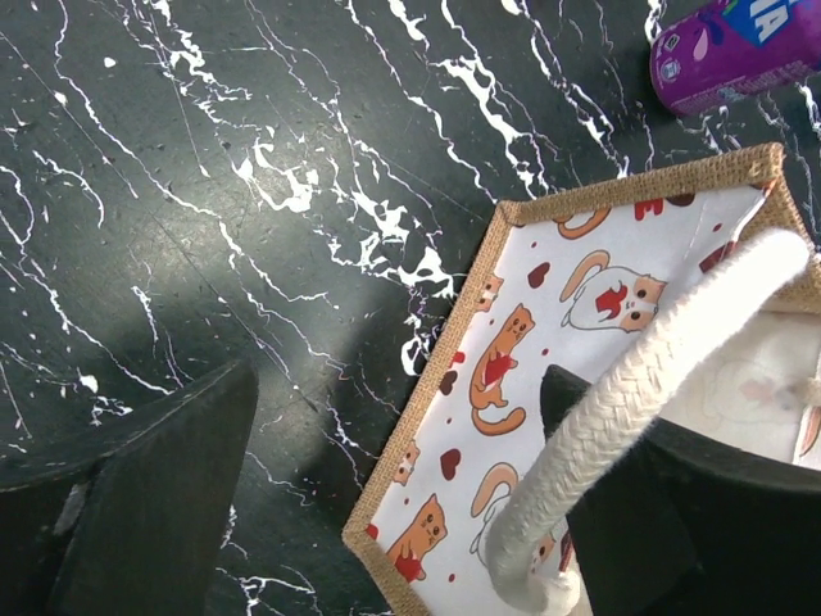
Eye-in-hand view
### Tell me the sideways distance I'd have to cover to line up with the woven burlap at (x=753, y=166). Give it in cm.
right: 12.2 cm

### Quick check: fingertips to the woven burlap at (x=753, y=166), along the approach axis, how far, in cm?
approximately 6.7 cm

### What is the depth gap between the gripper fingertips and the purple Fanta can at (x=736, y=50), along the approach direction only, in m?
approximately 0.224 m

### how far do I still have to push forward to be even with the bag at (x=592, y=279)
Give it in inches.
approximately 2.9 in

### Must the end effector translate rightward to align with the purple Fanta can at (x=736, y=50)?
yes

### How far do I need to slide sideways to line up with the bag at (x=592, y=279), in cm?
right: 8.6 cm

